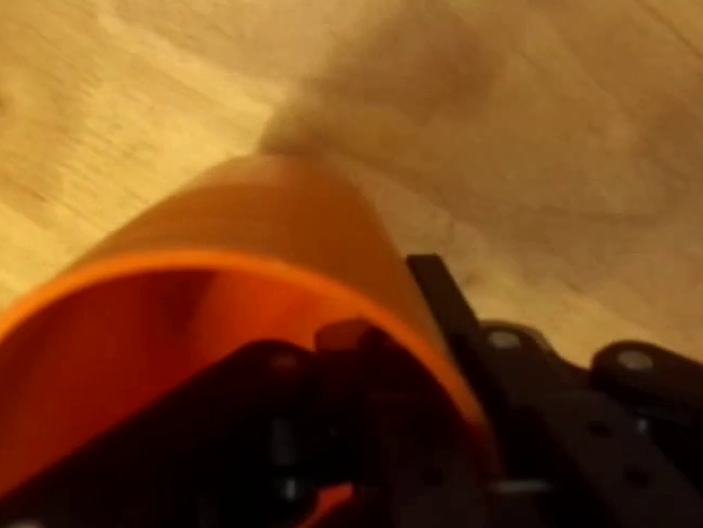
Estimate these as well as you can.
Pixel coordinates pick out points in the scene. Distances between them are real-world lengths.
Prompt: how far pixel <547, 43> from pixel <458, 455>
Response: Straight line: 11.2 cm.

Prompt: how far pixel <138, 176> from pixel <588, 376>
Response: Straight line: 14.2 cm.

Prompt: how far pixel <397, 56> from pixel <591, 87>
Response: Straight line: 4.3 cm.

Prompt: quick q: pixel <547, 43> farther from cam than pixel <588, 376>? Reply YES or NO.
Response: YES

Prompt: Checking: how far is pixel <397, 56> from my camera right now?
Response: About 18.6 cm from the camera.

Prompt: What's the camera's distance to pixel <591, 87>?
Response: That's 17.9 cm.

